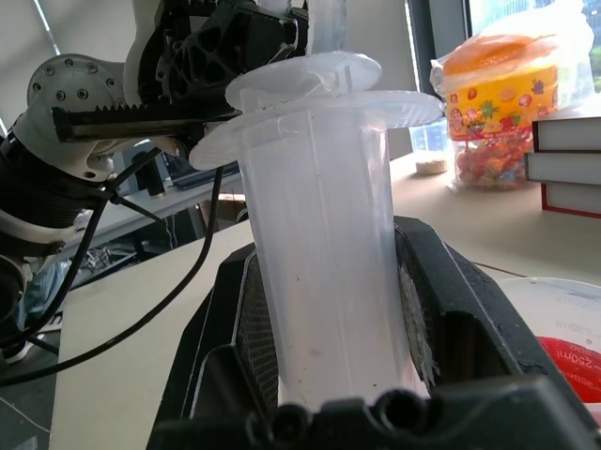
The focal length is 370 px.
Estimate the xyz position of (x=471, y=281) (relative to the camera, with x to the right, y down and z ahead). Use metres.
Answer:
(0.031, 0.010, 0.066)

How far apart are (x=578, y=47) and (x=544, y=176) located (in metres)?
0.169

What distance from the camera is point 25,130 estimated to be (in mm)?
199

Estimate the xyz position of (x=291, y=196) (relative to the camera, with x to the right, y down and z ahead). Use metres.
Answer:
(-0.001, -0.006, 0.078)

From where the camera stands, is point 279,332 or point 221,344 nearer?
point 221,344

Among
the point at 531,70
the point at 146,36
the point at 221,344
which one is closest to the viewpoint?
the point at 221,344

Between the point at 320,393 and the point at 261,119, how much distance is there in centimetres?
6.2

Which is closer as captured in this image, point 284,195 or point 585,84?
point 284,195

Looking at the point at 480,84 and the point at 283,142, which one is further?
the point at 480,84

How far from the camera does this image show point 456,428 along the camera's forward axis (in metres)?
0.050

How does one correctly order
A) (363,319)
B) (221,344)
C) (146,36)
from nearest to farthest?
(221,344) < (363,319) < (146,36)

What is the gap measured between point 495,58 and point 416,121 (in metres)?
0.435

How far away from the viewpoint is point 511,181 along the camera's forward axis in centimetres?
49.5

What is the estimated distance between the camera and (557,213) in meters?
0.419

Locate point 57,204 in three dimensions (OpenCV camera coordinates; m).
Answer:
(-0.145, -0.012, 0.222)

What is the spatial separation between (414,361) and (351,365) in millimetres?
14

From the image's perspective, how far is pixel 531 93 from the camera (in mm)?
435

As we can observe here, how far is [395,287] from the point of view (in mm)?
83

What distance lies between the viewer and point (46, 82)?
0.192m

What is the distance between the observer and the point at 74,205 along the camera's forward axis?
0.228 meters

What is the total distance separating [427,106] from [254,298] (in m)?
0.057

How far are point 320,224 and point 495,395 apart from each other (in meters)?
0.042

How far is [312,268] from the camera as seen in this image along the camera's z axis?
79 mm
